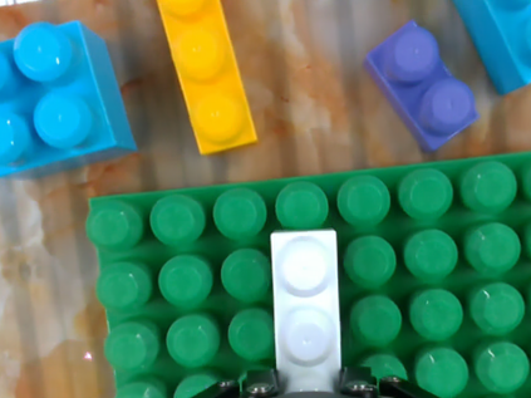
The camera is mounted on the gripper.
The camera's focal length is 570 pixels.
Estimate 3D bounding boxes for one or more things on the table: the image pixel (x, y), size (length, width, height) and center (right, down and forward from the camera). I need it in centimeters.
blue toy brick: [436, 106], [6.0, 3.2, 4.0], [8.1, -5.7, 29.7] cm

